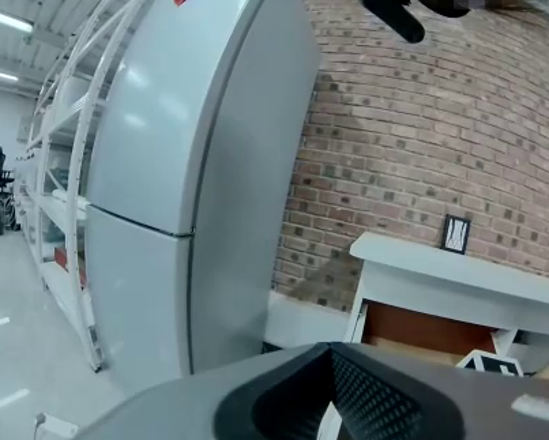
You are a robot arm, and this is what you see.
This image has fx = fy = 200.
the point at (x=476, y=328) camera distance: 10.2 in
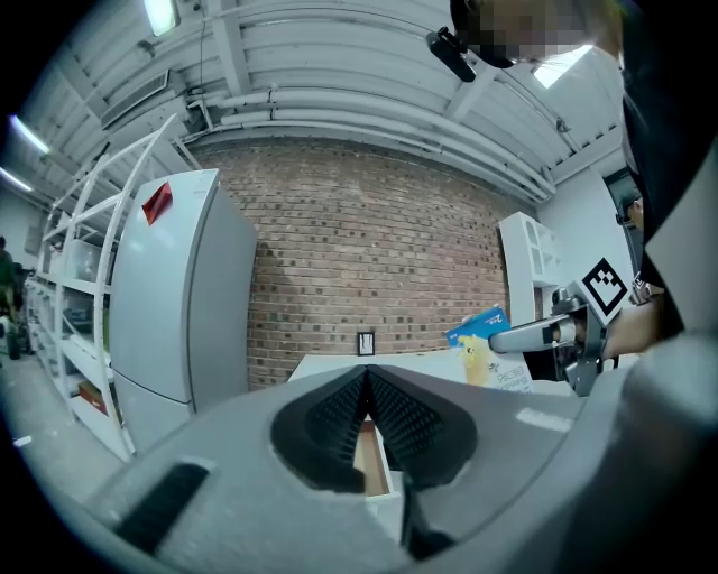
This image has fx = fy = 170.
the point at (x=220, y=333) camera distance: 23.9 in
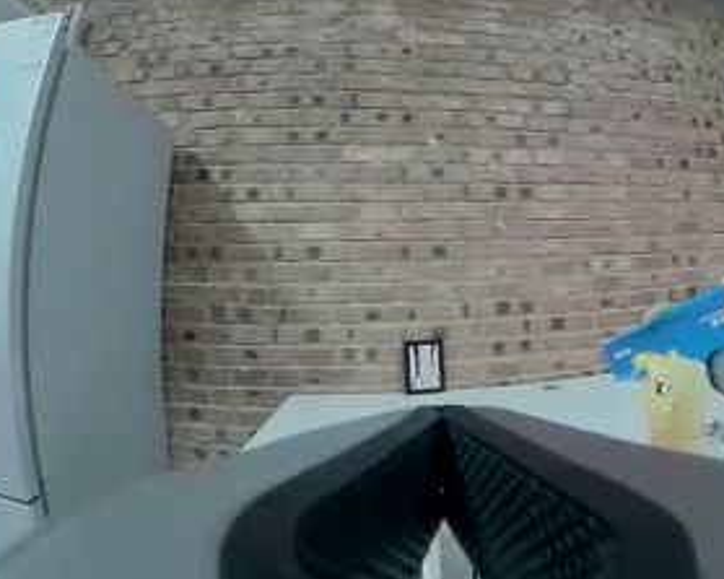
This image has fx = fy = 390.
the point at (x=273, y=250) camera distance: 44.6 in
